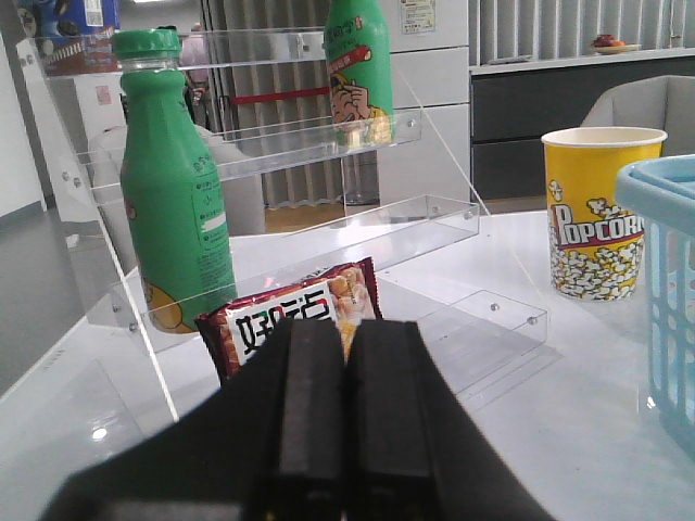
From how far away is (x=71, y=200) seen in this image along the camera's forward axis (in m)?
0.422

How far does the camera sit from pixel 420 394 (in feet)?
0.284

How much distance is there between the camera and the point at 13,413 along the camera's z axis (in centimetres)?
48.3

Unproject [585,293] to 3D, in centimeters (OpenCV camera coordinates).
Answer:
(26.1, 6.3, 58.9)

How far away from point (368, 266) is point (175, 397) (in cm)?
22.3

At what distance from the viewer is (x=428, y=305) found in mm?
619

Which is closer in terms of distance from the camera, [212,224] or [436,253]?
[212,224]

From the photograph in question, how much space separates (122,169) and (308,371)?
0.314m

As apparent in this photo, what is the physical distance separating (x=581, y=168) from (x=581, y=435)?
0.884ft

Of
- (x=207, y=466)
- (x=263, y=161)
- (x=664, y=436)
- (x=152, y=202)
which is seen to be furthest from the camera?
(x=263, y=161)

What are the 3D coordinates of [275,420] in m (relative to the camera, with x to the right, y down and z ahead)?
(-0.011, 0.027, 0.079)

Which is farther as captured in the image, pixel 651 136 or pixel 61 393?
pixel 651 136

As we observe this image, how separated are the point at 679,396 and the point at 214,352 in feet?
1.026

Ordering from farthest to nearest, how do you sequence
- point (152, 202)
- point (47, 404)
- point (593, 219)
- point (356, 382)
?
point (593, 219)
point (47, 404)
point (152, 202)
point (356, 382)

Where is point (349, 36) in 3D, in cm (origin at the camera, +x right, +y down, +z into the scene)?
(0.1, -19.0, 50.8)

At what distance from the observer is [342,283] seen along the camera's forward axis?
0.391 m

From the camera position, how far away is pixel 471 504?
0.065 m

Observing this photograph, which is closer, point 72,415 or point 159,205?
point 159,205

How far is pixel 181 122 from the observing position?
0.355 metres

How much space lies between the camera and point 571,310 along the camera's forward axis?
1.888 ft

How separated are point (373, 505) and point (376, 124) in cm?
47.1

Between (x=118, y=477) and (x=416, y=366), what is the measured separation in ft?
0.167

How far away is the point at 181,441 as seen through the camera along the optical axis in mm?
71
